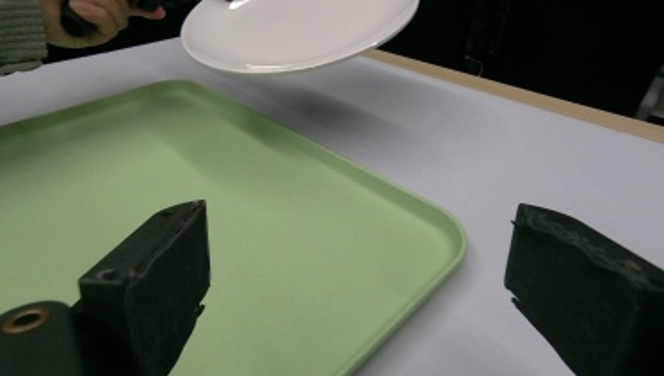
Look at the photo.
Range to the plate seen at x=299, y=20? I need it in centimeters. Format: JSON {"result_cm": 35.3}
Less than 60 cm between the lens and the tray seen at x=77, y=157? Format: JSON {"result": true}
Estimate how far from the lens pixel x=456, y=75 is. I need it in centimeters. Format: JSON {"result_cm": 50.6}
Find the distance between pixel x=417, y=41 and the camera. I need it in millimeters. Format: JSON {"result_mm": 1564}
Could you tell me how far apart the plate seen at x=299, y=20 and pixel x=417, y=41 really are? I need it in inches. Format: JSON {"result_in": 52.7}
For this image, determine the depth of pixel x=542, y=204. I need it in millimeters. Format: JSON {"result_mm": 282}
